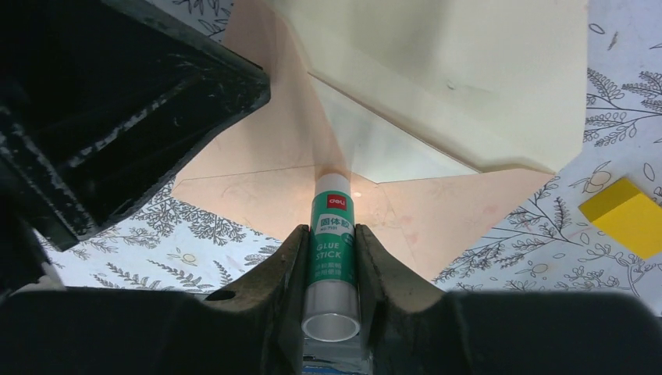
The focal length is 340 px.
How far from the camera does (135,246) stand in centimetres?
20.7

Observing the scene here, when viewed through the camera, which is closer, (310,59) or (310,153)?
(310,59)

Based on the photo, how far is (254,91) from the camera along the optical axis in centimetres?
12.6

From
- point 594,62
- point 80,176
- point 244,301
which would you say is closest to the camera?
point 244,301

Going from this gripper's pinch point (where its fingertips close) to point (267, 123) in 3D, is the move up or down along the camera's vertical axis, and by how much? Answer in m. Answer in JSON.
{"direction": "up", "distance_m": 0.049}

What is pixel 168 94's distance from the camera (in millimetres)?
97

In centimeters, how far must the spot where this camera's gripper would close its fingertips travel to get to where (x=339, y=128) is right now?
4.6

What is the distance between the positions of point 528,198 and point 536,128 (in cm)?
4.1

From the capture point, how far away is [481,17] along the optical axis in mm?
123

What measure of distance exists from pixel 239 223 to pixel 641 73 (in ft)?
0.64

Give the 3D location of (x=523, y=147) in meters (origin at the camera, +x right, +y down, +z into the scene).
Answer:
(0.088, -0.021, 0.156)

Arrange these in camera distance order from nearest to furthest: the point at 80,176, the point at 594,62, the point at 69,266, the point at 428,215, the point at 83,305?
the point at 83,305 < the point at 80,176 < the point at 594,62 < the point at 428,215 < the point at 69,266

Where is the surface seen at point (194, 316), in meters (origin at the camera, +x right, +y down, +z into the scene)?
(-0.016, 0.014, 0.038)

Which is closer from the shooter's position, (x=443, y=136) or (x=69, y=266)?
(x=443, y=136)

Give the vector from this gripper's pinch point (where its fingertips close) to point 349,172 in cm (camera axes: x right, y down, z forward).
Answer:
(0.8, -2.8, 1.6)

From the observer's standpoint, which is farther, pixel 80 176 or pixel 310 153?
pixel 310 153

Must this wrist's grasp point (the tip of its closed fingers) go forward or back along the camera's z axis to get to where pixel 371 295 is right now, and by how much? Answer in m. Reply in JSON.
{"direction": "back", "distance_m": 0.064}

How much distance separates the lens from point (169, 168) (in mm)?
106

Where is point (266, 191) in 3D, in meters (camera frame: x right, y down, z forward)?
(-0.035, 0.000, 0.173)

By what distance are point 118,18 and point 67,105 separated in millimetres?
24

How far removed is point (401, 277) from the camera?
0.09m

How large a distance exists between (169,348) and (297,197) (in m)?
0.14

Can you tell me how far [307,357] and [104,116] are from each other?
25.9 centimetres

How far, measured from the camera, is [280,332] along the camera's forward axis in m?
0.07

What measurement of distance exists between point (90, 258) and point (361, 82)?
20.5 centimetres

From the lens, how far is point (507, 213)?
18.1 centimetres

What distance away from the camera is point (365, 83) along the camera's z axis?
0.456ft
